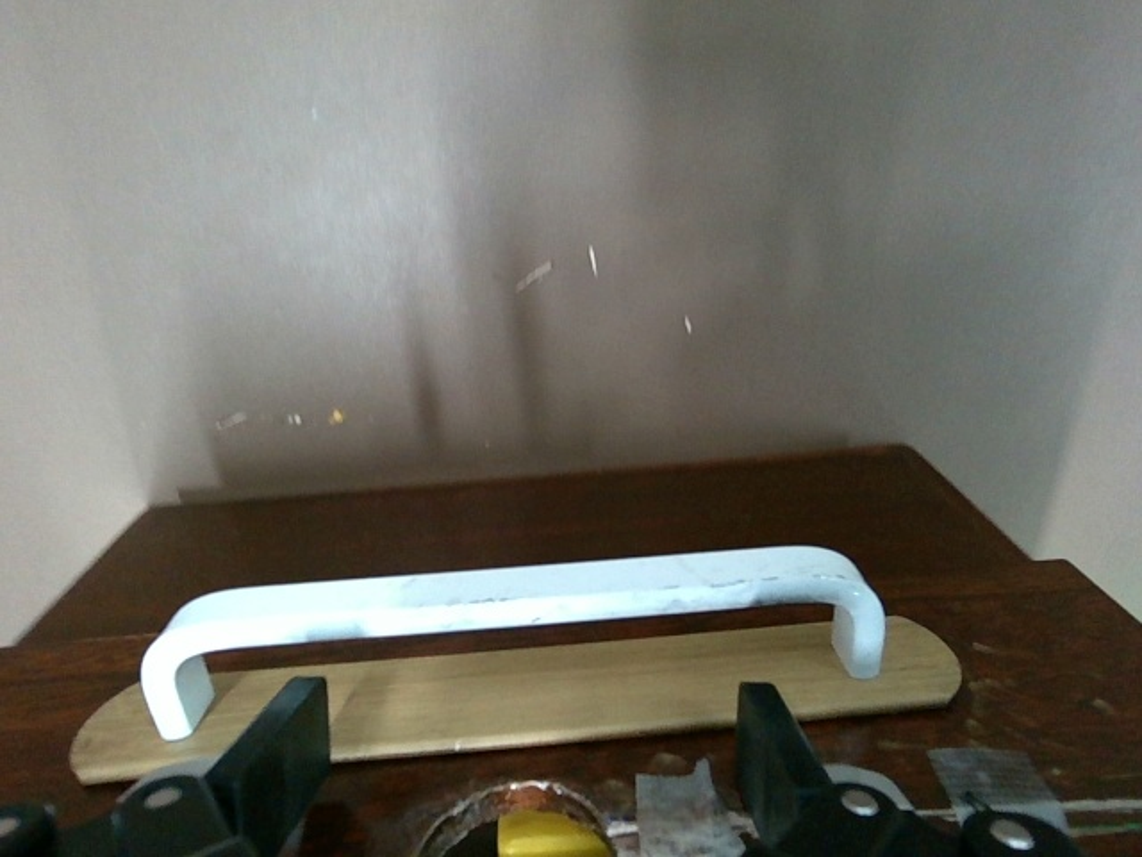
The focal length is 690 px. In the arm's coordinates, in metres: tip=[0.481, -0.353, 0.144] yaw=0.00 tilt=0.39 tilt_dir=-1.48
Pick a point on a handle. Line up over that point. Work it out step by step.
Handle: pixel (252, 616)
Going straight down, the gripper lands at: (537, 420)
Error right in the image: about -0.063 m
Error up in the image: about 0.023 m (as if seen from straight overhead; perspective puts the point's pixel below the landing spot)
Image right, in the arm's axes = (cos(yaw), sin(yaw)) = (cos(0.00), sin(0.00)) = (1.000, 0.000)
Image up, in the arm's axes = (-sin(yaw), cos(yaw)) = (0.000, 1.000)
Move = error right * image right + error up * image up = -0.063 * (1.000, 0.000) + 0.023 * (0.000, 1.000) = (-0.063, 0.023) m
Target = tip + move = (0.481, -0.353) + (-0.063, 0.023) = (0.418, -0.330) m
Distance to move = sqrt((-0.063)^2 + 0.023^2) = 0.067 m
Already lined up (within 0.02 m)? 0.067 >= 0.02, so no
